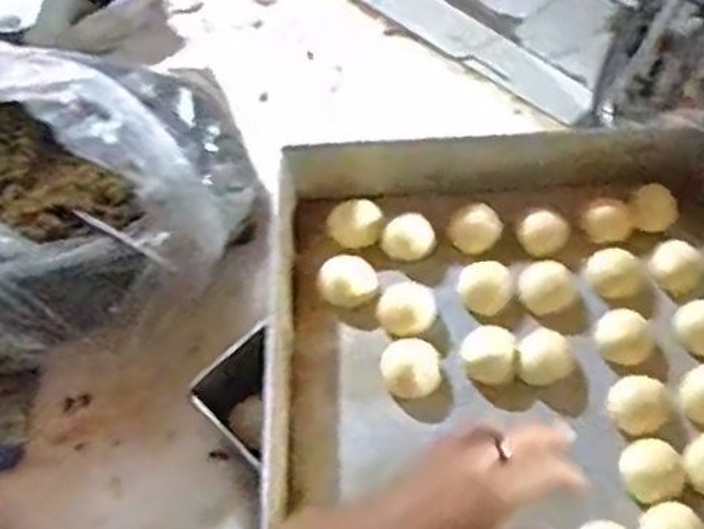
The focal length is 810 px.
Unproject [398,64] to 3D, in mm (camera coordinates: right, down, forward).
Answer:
(61, -253, 1042)

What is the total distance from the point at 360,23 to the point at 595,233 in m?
0.49

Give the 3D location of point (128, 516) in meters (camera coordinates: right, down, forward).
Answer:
(-0.193, 0.221, 0.738)

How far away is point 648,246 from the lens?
76.1 cm

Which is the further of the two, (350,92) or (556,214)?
(350,92)

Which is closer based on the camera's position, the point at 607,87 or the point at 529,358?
the point at 529,358

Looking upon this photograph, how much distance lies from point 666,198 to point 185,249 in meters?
0.46

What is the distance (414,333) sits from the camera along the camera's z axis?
71.1cm

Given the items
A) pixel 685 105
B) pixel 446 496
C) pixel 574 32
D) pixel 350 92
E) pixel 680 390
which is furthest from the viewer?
pixel 574 32

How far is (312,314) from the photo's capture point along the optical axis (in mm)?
720

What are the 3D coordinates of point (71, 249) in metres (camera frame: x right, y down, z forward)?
(-0.249, -0.013, 0.780)

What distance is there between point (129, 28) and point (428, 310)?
0.58m

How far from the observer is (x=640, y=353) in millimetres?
675

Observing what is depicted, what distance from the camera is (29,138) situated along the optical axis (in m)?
0.93

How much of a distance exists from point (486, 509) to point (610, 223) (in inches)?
15.43

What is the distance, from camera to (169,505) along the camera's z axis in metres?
0.74

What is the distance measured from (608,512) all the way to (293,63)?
680 millimetres

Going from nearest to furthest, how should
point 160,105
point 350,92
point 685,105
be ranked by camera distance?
1. point 160,105
2. point 350,92
3. point 685,105

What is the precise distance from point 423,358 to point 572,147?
247 millimetres

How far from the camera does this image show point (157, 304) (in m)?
0.79

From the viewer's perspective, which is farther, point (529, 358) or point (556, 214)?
point (556, 214)

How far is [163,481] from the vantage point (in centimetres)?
74.3

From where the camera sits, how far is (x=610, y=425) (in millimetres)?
640
